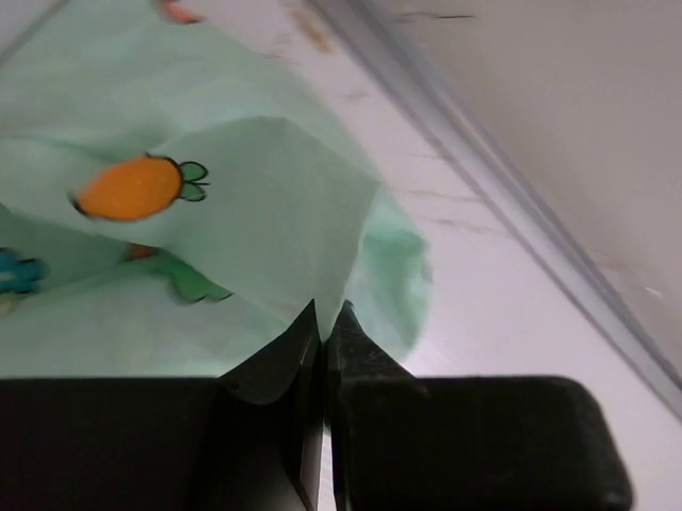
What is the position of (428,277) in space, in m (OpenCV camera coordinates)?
(0.055, 0.010, 0.273)

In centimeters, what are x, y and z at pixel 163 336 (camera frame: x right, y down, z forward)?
(-8.2, 3.4, 18.9)

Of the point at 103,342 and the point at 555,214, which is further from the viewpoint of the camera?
the point at 555,214

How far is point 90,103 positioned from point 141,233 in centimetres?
6.1

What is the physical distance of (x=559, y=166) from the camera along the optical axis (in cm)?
27.3

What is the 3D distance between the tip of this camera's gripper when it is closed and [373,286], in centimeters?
10.5

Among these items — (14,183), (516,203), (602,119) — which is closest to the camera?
(14,183)

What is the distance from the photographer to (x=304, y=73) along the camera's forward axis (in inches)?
9.45

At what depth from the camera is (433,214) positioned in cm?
27.4

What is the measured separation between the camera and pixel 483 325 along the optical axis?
0.960 ft

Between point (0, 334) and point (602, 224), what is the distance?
1.147ft

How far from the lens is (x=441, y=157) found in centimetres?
27.6

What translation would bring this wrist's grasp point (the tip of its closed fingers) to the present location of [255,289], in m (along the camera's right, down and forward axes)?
(-0.035, -0.004, 0.043)

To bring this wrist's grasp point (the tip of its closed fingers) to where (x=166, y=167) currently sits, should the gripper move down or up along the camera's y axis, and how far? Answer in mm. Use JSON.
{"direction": "up", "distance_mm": 58}

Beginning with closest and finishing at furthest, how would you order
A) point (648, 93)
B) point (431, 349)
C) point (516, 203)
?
point (648, 93)
point (431, 349)
point (516, 203)

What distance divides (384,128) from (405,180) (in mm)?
35

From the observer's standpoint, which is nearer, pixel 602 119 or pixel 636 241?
pixel 602 119

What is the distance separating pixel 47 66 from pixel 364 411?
0.221m

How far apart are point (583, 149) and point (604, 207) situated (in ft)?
0.168

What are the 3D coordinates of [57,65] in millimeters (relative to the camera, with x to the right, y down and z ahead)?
(-127, -87, 182)

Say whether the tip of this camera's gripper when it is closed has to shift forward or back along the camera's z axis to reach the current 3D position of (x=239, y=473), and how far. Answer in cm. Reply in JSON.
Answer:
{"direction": "back", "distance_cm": 10.2}

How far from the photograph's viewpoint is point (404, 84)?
0.867ft

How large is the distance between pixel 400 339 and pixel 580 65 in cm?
17.9

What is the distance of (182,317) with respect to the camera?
19.3cm

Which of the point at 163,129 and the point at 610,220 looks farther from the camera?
the point at 610,220

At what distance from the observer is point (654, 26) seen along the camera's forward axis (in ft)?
0.582

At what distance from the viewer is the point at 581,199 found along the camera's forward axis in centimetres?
28.6
